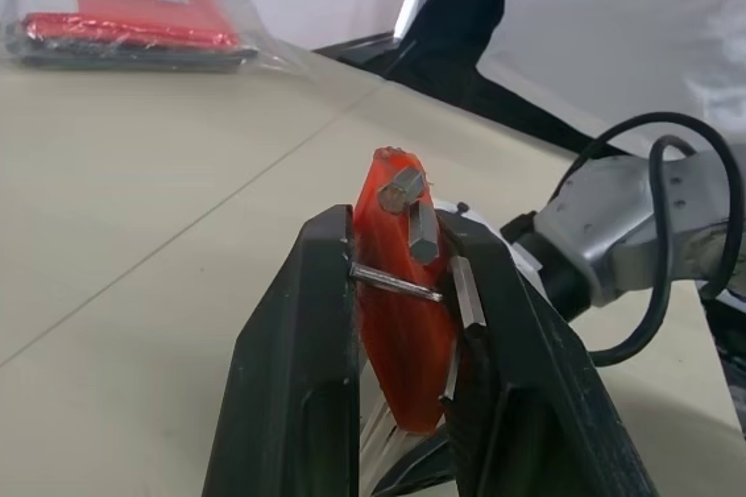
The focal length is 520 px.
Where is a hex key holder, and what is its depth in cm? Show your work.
Pixel: (397, 298)
Endpoints: (392, 147), (416, 432)
Span in the image = sqrt((416 - 392)**2 + (432 - 147)**2) = 286 px
True span ~ 4.5 cm
Distance from the camera = focal length * true span / span in the image = 520 * 4.5 / 286 = 8.2 cm
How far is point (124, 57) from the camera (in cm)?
53.2
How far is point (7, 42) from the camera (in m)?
0.495
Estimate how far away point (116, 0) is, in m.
0.546
